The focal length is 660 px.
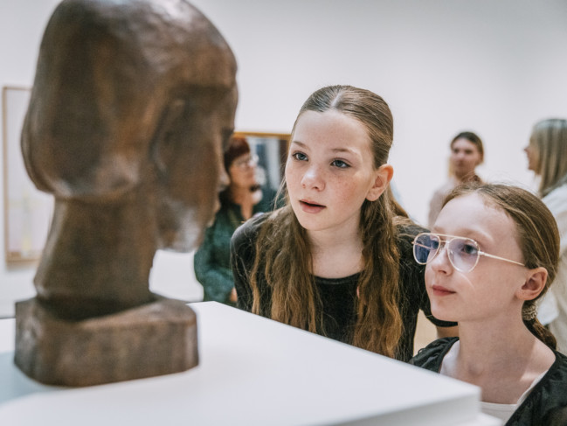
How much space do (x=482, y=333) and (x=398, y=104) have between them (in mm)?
2960

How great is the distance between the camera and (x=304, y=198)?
1595 mm

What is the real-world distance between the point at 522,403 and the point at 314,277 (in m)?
0.68

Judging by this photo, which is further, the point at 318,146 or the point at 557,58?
the point at 557,58

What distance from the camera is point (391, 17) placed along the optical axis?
400 centimetres

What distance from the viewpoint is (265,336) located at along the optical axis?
1.19 metres

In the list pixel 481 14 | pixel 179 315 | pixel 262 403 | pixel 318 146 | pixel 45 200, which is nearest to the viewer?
pixel 262 403

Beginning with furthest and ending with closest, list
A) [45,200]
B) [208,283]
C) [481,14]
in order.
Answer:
[481,14]
[45,200]
[208,283]

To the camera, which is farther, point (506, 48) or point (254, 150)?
point (506, 48)

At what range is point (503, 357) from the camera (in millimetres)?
1303

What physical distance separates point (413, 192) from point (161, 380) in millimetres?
3321

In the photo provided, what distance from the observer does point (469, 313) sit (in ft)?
4.25

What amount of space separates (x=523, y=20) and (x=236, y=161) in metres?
2.64

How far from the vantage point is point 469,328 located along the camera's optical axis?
1333 millimetres

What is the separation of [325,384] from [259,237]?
1030 millimetres

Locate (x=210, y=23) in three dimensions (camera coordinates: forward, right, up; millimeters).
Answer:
(994, -109, 284)

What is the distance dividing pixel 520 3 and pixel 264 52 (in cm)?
206

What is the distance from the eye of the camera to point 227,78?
0.97 meters

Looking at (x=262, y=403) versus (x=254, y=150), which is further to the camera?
(x=254, y=150)

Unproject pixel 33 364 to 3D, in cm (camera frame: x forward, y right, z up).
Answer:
(95, -36, -22)

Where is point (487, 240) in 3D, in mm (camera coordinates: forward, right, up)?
(1291, 394, -54)

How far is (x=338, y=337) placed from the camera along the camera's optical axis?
1.74 m

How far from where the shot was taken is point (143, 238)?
999mm
